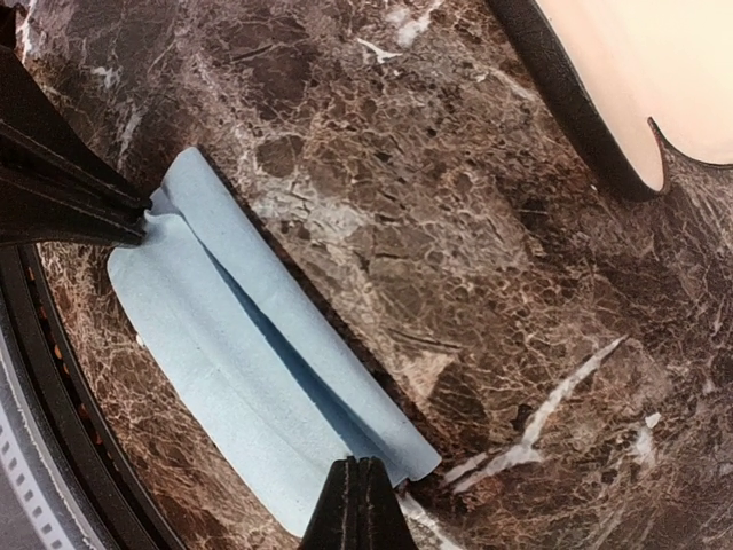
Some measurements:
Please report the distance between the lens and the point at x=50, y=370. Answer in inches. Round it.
6 in
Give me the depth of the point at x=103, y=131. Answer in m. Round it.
0.15 m
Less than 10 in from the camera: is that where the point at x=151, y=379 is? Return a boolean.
true
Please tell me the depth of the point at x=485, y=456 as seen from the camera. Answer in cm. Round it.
11 cm
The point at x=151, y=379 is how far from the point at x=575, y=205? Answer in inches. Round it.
6 in
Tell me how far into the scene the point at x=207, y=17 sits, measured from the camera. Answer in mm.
141 mm
